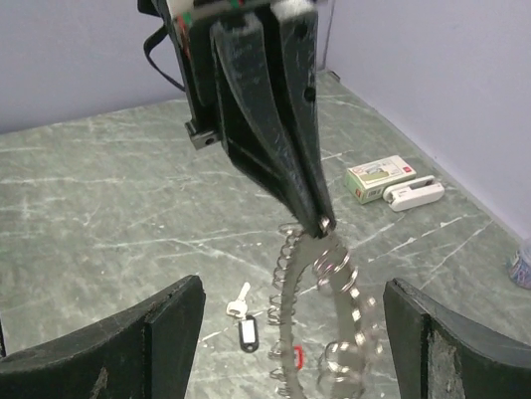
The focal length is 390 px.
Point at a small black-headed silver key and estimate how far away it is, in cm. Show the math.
Pixel: (248, 325)
Edges: (246, 316), (250, 352)
Size in the image = √((250 − 246)² + (352 − 316)²) = 36 px
Physical size ≈ 4.6 cm
Distance from the camera = focal length × physical size ÷ size in the image = 390 × 4.6 ÷ 36 = 49.8 cm
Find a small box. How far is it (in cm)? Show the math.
Pixel: (367, 179)
Edges: (348, 188), (410, 168)
Size in the image = √((410 − 348)² + (188 − 168)²) = 65 px
Physical size ≈ 11.6 cm
Distance from the camera = focal length × physical size ÷ size in the image = 390 × 11.6 ÷ 65 = 69.6 cm
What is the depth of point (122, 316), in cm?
10.2
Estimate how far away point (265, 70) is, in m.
0.188
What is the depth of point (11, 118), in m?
0.670
